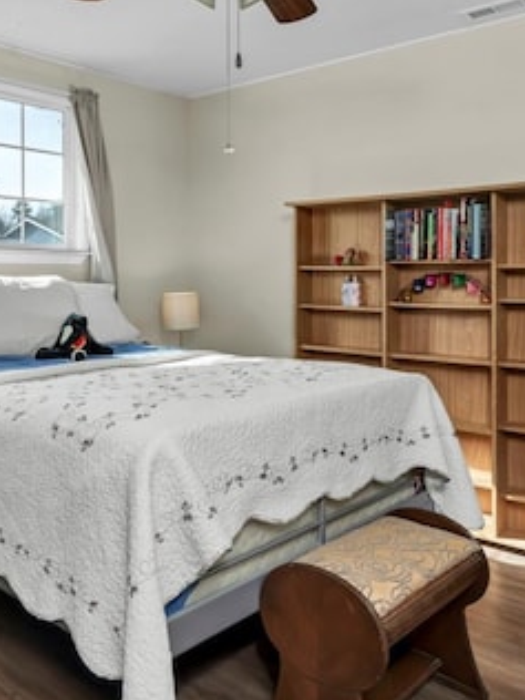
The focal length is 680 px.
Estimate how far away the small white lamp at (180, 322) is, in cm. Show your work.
Edge pixels: (179, 291), (179, 347)
Physical size: about 35.6 cm
Size in pixels = 347 - 291 = 56 px
Depth = focal length * physical size / size in pixels = 680 * 35.6 / 56 = 432.3 cm
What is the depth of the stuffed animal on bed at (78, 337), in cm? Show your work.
Edge pixels: (35, 351), (113, 353)
Physical size: about 35.9 cm
Size in pixels = sqrt((113 - 35)^2 + (353 - 351)^2) = 78 px
Depth = focal length * physical size / size in pixels = 680 * 35.9 / 78 = 313.0 cm
